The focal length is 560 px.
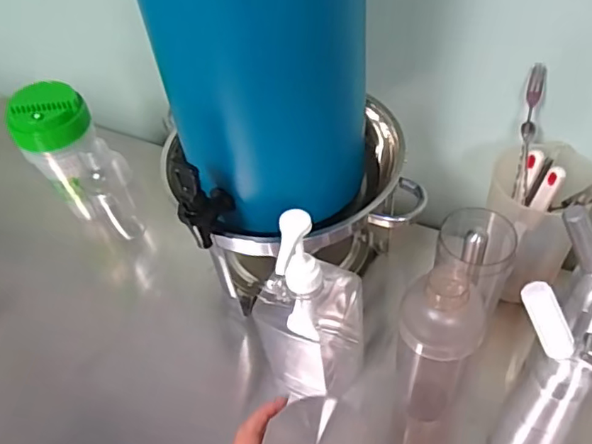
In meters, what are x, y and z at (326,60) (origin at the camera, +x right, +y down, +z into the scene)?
(0.033, -0.173, 0.605)

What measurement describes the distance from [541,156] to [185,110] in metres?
0.473

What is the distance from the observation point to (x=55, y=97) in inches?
34.08

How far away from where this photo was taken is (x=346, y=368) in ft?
2.573

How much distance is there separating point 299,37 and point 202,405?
1.961ft

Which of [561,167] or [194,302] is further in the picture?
[194,302]

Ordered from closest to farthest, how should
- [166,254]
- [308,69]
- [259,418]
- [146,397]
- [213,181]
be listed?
[259,418]
[308,69]
[213,181]
[146,397]
[166,254]

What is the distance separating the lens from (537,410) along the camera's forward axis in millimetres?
582

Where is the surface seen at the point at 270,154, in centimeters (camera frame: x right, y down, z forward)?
(-3.1, -8.0, 67.4)

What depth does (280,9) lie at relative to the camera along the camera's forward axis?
56.3 centimetres

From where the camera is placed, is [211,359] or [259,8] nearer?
[259,8]

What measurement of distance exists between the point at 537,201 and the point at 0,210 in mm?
1147

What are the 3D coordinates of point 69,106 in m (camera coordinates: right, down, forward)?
(-0.351, -0.180, 0.877)

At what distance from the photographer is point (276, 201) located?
2.310 ft

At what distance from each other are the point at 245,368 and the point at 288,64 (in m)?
0.534

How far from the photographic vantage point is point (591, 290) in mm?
597

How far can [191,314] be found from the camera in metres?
0.889

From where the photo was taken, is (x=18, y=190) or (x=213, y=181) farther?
(x=18, y=190)

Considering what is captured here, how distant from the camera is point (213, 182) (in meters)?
0.688

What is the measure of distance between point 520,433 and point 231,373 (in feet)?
1.533

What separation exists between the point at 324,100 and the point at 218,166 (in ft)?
0.487

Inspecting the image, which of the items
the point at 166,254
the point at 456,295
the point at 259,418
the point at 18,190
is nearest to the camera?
the point at 259,418

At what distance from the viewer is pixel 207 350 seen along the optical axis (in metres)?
0.906
